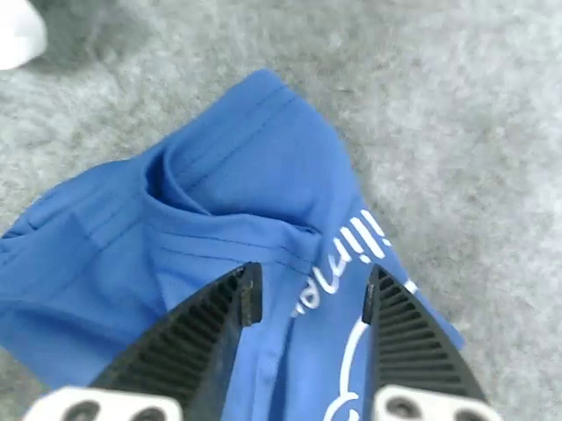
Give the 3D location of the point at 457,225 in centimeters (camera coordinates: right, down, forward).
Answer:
(8.2, 0.7, 19.5)

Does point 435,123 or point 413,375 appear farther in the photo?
point 435,123

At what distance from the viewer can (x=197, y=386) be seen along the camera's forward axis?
8.2 cm

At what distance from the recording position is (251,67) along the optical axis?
17.3 cm

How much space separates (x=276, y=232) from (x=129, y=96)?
0.284ft

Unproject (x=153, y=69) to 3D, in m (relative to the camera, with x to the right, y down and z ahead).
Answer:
(-0.058, -0.060, 0.169)

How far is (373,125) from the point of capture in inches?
7.20

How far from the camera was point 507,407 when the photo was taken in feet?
0.707

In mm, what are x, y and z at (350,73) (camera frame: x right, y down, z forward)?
(27, -62, 178)

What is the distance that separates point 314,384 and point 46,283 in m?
0.112

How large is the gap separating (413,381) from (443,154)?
0.435ft

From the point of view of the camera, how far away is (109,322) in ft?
0.484

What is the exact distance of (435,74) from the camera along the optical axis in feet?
0.598

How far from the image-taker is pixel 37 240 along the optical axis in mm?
148

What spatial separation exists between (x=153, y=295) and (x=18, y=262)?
50 mm

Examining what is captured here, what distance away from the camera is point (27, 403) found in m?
0.187

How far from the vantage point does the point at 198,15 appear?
167 mm

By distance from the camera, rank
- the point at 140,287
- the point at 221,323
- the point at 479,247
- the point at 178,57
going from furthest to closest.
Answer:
the point at 479,247 > the point at 178,57 > the point at 140,287 > the point at 221,323

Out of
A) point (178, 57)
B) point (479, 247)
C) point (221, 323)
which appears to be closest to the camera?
point (221, 323)

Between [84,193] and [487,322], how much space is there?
19.9 centimetres

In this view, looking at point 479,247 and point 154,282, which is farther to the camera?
point 479,247

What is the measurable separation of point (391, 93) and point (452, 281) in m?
0.098

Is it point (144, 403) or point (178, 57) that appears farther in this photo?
point (178, 57)
